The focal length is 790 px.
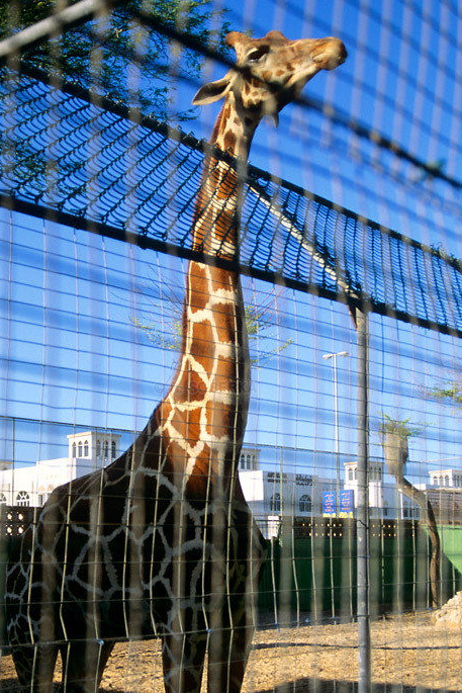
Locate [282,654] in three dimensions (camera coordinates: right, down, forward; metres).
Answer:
(0.58, 3.43, 8.68)

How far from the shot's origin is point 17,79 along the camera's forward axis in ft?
6.16

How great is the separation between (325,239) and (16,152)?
3.72 ft

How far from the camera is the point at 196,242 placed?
2503 mm

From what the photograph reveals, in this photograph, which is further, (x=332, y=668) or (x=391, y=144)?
(x=332, y=668)

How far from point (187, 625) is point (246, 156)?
1.72 m

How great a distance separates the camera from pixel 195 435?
321cm

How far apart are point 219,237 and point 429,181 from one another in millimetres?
688

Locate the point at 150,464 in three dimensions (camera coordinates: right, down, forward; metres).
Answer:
(-0.34, 0.50, 3.30)

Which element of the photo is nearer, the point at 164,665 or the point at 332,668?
the point at 164,665

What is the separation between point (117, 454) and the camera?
384cm

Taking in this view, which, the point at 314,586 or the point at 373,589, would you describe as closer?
the point at 314,586

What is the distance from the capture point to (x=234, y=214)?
8.06 ft

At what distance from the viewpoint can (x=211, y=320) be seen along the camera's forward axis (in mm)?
3340

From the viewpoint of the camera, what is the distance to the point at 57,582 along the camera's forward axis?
3455 mm

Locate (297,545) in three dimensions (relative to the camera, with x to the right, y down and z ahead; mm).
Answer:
(912, 2724, 10721)

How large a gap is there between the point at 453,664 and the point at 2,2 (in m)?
7.36

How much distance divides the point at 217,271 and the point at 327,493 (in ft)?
9.43

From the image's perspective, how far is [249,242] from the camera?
2.46 metres

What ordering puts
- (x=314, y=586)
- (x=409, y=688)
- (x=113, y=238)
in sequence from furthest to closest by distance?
1. (x=409, y=688)
2. (x=314, y=586)
3. (x=113, y=238)

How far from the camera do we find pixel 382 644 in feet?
29.8

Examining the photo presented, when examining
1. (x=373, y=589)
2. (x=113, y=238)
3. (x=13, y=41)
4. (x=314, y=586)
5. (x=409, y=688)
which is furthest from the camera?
(x=409, y=688)

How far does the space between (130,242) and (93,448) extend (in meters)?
1.32
